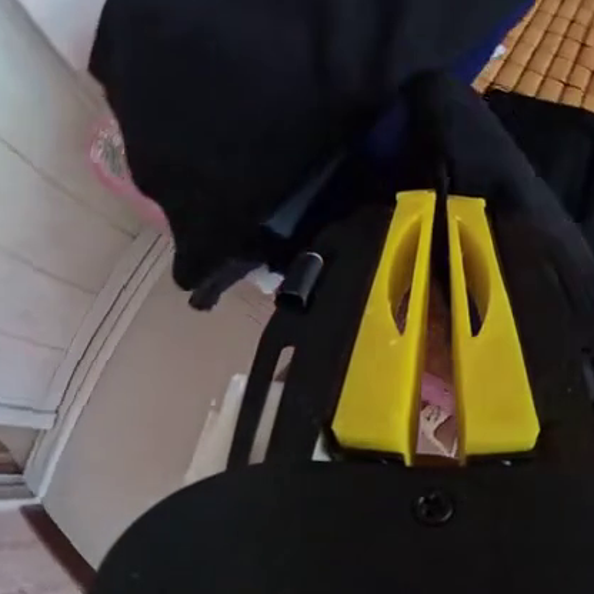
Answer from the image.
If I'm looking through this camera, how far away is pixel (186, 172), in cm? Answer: 28.3cm.
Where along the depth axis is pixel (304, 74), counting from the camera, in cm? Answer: 23.9cm.
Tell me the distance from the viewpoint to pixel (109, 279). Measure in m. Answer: 1.137m.
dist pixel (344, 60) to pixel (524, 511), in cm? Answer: 26.0cm.
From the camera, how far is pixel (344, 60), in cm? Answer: 23.2cm.
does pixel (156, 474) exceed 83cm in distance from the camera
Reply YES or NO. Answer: YES.
